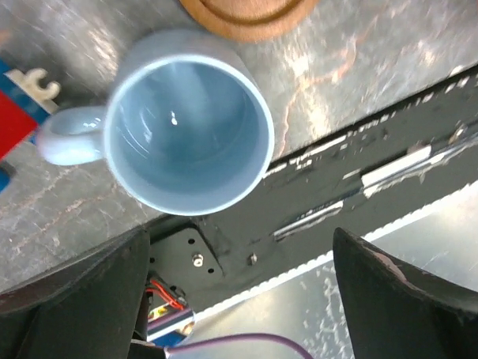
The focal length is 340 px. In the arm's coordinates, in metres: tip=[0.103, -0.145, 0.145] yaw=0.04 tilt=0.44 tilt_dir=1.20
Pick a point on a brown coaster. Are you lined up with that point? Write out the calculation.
Brown coaster: at (244, 20)
Spot straight below the gripper: (208, 137)
Gap right in the image ≈ 0.028 m
Gap up in the image ≈ 0.082 m
Image right, in the arm's axes = (cos(yaw), sin(yaw)) = (cos(0.04), sin(0.04)) = (0.999, 0.040)
Image up, in the arm's axes = (-sin(yaw), cos(yaw)) = (-0.040, 0.999)
Move = gap right * image right + gap up * image up = 0.028 * (0.999, 0.040) + 0.082 * (-0.040, 0.999) = (0.025, 0.083) m
Goal = tip + move = (0.103, -0.145) + (0.025, 0.083) = (0.128, -0.062) m
Distance to move = sqrt(0.025^2 + 0.083^2) = 0.087 m
Lined up (within 0.02 m)? 0.087 >= 0.02, so no
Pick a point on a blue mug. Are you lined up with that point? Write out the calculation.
Blue mug: at (178, 134)
Spot straight below the gripper: (208, 137)
Gap right in the image ≈ -0.022 m
Gap up in the image ≈ 0.004 m
Image right, in the arm's axes = (cos(yaw), sin(yaw)) = (cos(0.04), sin(0.04)) = (0.999, 0.040)
Image up, in the arm's axes = (-sin(yaw), cos(yaw)) = (-0.040, 0.999)
Move = gap right * image right + gap up * image up = -0.022 * (0.999, 0.040) + 0.004 * (-0.040, 0.999) = (-0.022, 0.003) m
Goal = tip + move = (0.103, -0.145) + (-0.022, 0.003) = (0.081, -0.142) m
Distance to move = sqrt((-0.022)^2 + 0.003^2) = 0.022 m
Lined up (within 0.02 m)? 0.022 >= 0.02, so no
